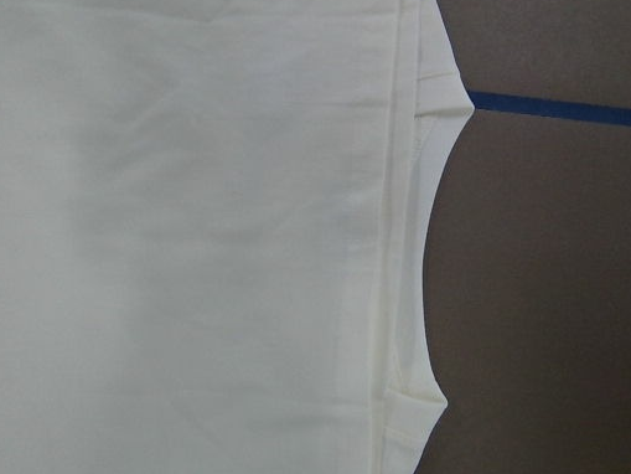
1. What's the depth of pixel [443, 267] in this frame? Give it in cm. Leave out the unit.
31.6
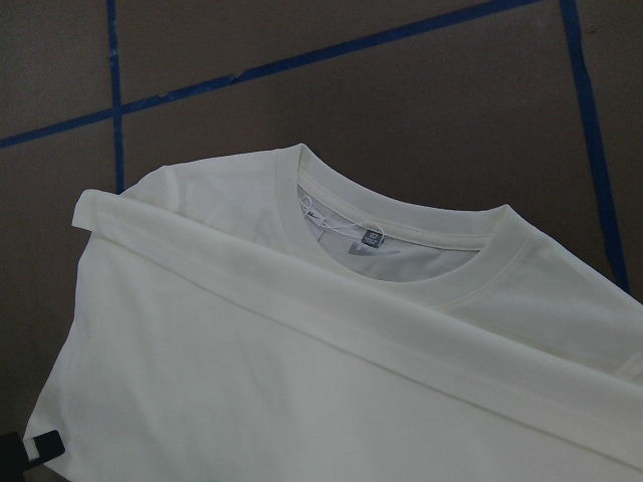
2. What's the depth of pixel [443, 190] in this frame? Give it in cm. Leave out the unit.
34.1
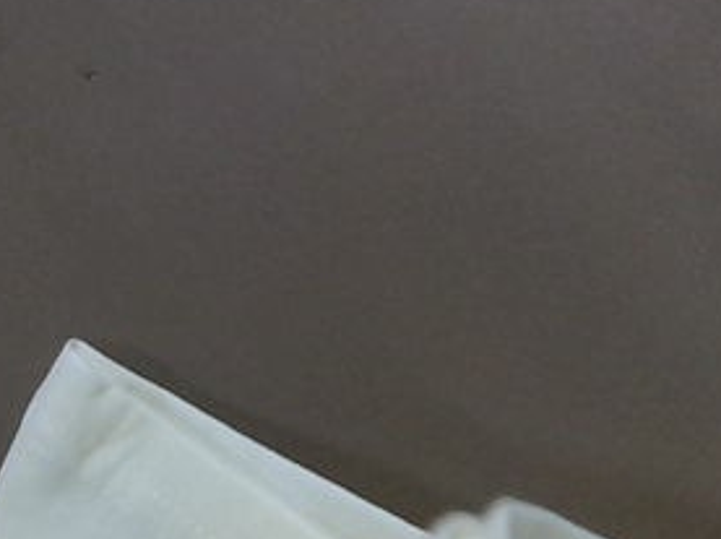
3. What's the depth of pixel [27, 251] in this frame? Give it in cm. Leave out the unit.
24.7
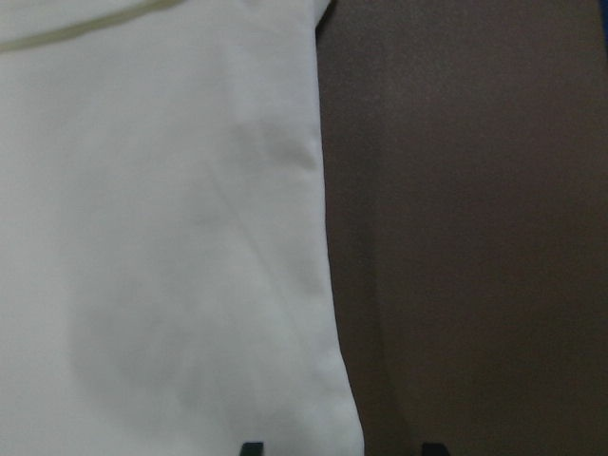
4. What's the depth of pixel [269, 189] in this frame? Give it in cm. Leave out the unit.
16.8
